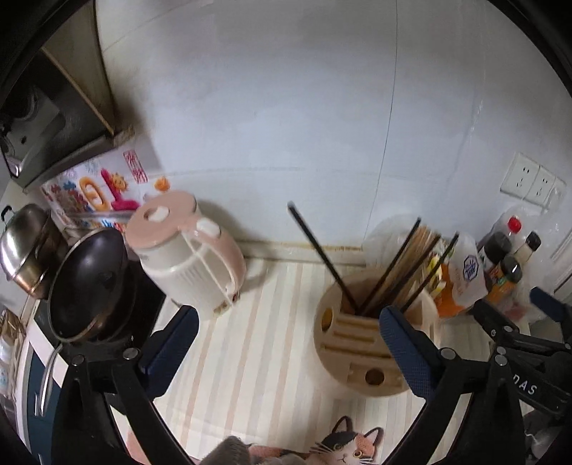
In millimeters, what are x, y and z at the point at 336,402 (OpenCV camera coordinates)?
(72, 255, 274)

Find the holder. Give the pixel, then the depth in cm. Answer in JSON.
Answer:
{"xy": [361, 347], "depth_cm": 17.7}

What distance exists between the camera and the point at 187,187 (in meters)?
0.351

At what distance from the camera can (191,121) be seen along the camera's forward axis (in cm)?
25.4

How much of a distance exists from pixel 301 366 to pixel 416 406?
0.226 metres

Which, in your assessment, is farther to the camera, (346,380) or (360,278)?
(360,278)

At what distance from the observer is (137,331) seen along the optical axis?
33.6 centimetres

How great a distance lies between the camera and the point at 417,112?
0.200 meters

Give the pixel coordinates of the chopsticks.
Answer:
(388, 270)

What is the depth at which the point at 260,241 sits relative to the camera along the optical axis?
429 mm

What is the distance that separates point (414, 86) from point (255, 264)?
1.352 feet

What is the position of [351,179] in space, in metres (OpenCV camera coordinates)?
(0.087, -0.091, 0.297)

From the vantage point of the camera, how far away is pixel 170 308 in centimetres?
37.9

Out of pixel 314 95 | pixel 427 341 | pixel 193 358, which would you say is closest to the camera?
pixel 427 341

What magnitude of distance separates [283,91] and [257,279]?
33.1 cm

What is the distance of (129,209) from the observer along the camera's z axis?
1.355ft

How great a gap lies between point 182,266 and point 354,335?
227mm

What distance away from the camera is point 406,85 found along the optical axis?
179mm

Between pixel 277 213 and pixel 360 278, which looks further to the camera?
pixel 277 213
